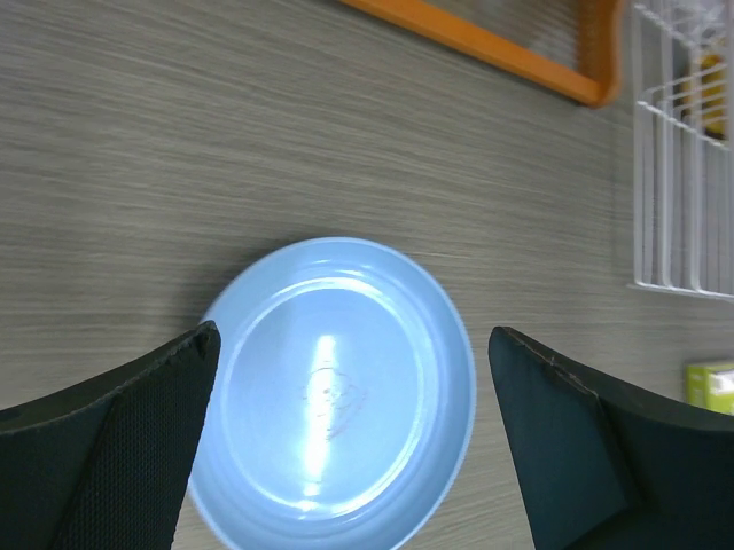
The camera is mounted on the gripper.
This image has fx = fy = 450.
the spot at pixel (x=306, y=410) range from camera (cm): 27.9
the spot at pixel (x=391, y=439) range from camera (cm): 30.8
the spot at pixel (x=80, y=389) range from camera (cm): 9.1
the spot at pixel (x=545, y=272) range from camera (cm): 40.7
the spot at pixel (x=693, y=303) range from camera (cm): 54.0
